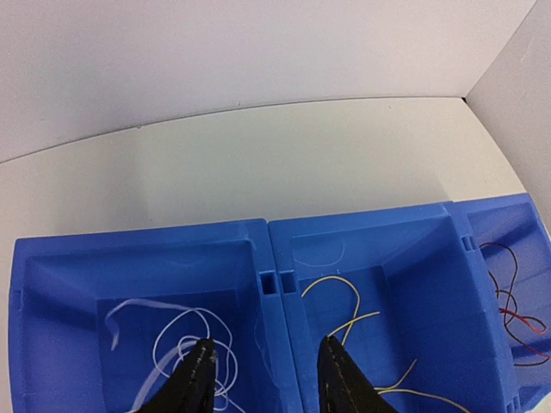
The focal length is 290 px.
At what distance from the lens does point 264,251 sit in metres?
0.154

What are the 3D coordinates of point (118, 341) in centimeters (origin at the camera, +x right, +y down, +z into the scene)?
(-12.5, 11.7, 20.5)

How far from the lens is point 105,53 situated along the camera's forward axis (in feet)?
0.747

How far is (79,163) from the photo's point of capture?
0.930ft

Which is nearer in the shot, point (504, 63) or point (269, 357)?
point (269, 357)

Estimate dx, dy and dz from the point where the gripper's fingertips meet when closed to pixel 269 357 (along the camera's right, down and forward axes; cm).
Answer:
(0.2, 2.2, 3.5)

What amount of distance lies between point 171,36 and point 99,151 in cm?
15.3

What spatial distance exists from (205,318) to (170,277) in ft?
0.206

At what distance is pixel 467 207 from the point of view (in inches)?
8.00

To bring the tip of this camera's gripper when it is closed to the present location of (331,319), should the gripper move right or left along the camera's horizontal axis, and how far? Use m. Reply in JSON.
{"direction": "right", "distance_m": 0.058}

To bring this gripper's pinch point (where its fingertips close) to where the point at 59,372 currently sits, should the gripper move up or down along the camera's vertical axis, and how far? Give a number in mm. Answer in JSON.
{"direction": "down", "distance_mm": 55}

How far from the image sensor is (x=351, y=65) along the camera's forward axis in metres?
0.364

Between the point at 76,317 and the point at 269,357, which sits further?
the point at 76,317

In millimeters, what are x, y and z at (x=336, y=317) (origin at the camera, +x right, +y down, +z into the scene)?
(63, 106, 248)

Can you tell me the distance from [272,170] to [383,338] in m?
0.211

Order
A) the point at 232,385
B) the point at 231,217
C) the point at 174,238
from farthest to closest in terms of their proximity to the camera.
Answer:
the point at 231,217 > the point at 232,385 > the point at 174,238

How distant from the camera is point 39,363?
11.3 centimetres

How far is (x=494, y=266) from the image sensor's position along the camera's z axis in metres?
0.277

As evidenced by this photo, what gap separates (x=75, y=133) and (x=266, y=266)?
0.291 metres

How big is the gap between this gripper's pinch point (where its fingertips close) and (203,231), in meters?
0.078

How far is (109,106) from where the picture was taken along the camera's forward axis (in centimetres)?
28.3

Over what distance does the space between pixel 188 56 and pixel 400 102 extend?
356 mm

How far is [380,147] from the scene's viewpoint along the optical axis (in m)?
0.379

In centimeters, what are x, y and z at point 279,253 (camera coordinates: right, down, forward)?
(0.7, 2.8, 15.8)

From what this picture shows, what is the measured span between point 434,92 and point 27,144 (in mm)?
673

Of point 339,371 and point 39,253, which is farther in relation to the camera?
point 39,253

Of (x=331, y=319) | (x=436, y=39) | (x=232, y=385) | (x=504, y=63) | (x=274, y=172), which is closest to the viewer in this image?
(x=232, y=385)
